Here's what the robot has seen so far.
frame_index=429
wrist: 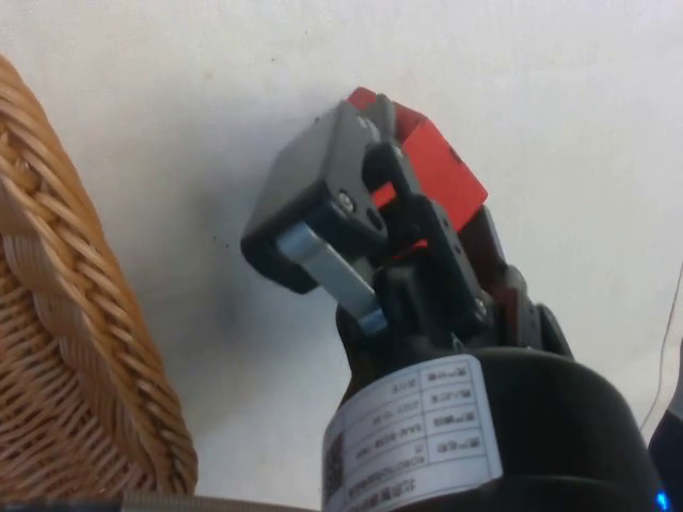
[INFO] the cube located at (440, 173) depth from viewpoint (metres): 0.237
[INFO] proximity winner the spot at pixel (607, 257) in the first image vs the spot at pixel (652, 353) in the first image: spot at pixel (607, 257) in the first image
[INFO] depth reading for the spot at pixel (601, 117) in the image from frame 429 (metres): 0.334
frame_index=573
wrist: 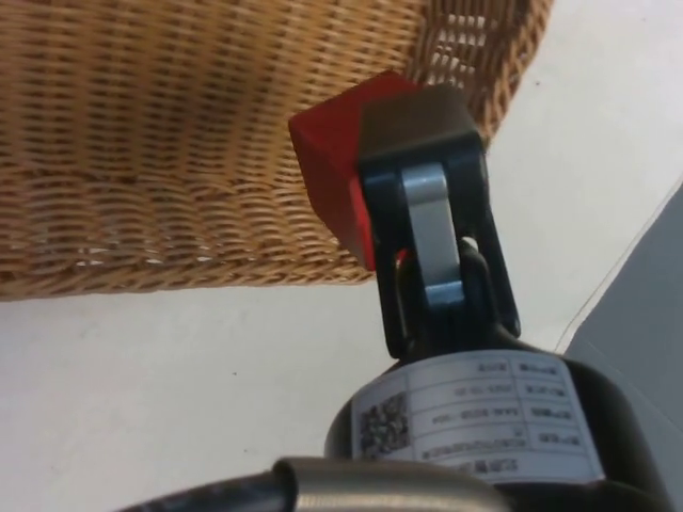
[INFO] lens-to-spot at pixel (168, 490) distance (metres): 0.534
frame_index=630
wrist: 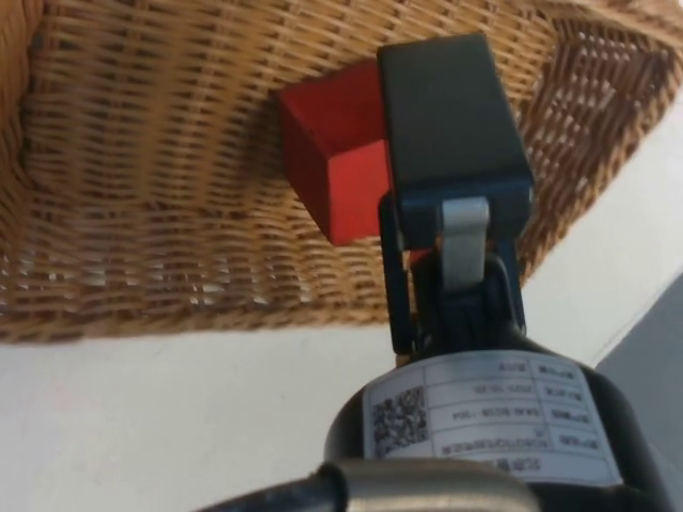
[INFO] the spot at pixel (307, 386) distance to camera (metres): 0.476
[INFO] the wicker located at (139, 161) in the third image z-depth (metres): 0.260
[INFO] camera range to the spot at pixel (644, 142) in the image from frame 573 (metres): 0.534
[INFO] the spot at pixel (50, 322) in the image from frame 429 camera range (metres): 0.223
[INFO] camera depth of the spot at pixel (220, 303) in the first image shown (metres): 0.279
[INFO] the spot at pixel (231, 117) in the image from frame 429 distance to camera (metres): 0.245
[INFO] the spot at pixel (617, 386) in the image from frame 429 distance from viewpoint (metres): 0.452
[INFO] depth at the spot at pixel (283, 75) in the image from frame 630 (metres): 0.262
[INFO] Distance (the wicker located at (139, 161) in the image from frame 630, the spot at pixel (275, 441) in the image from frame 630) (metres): 0.312
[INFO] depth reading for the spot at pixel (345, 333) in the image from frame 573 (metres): 0.507
